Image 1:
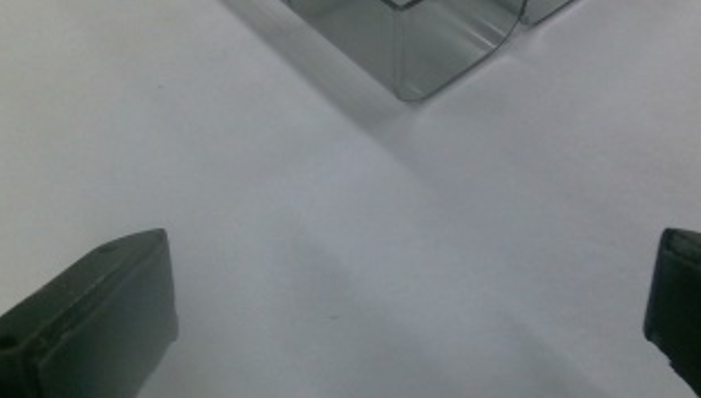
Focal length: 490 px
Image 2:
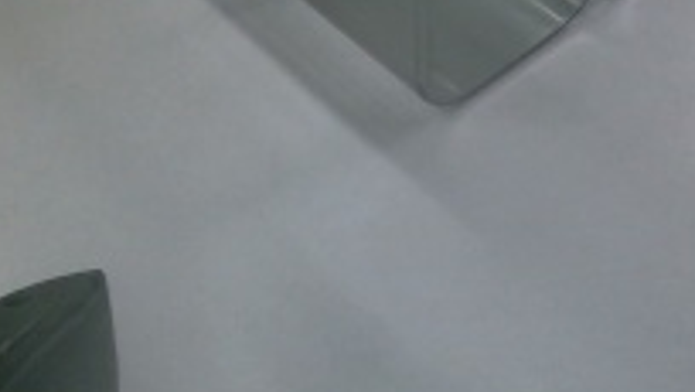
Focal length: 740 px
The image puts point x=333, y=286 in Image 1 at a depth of 140 mm.
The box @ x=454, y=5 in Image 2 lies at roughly 152 mm from the camera.
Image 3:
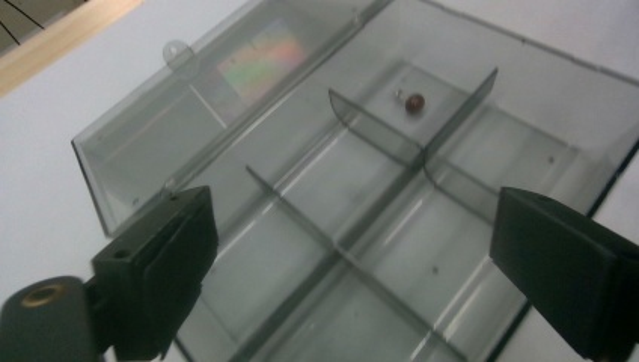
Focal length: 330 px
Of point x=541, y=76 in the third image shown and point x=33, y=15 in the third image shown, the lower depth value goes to point x=541, y=76 in the third image shown.
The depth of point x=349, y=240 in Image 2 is 160 mm.
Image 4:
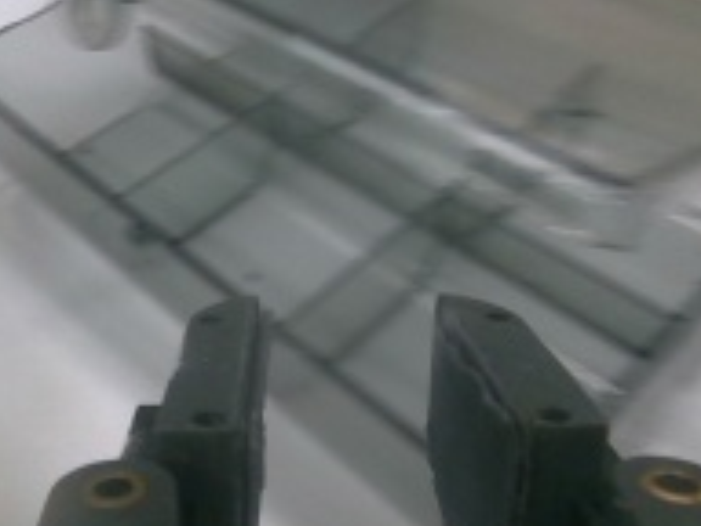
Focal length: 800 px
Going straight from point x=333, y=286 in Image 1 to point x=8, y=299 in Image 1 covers 95 mm.
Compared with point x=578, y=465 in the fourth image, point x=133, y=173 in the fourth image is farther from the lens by 162 mm.
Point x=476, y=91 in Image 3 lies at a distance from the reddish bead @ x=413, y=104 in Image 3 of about 34 mm.
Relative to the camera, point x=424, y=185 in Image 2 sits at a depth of 166 mm.
